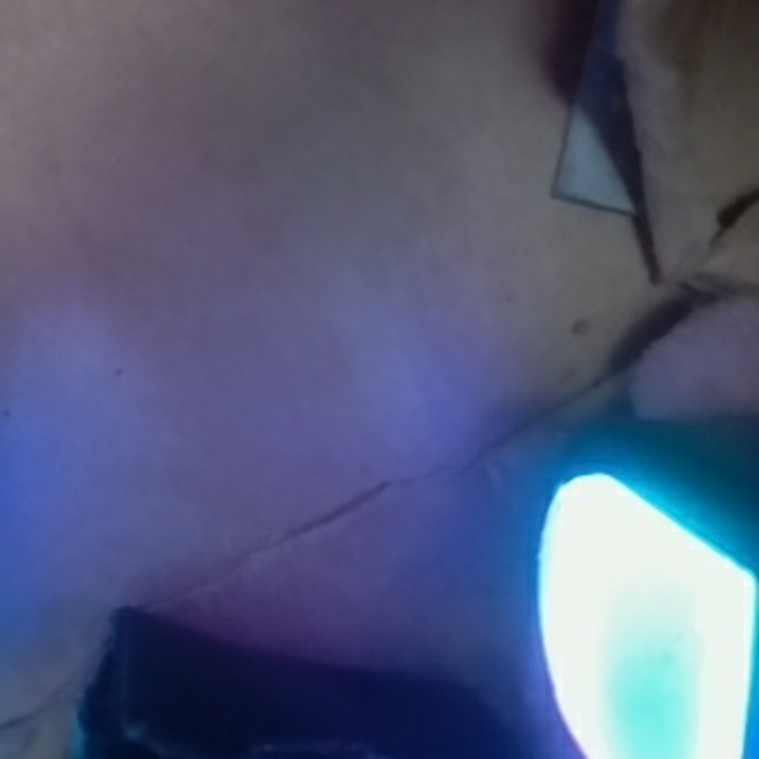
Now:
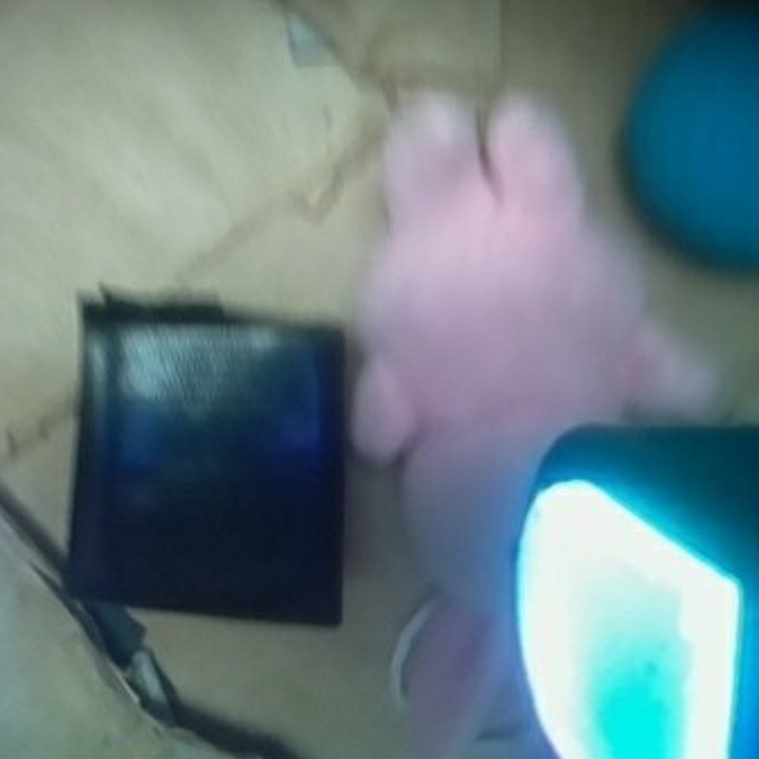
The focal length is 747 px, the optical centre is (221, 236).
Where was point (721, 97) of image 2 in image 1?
out of view
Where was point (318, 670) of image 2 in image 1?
out of view
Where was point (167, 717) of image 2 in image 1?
out of view
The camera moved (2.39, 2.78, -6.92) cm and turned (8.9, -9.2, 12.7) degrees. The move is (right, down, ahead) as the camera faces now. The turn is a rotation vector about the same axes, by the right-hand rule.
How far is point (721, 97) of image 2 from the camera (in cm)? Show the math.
Same point in image 1: out of view, so can't triangulate
Depth: about 10.2 cm
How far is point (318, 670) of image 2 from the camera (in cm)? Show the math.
Same point in image 1: out of view, so can't triangulate
Depth: about 12.0 cm
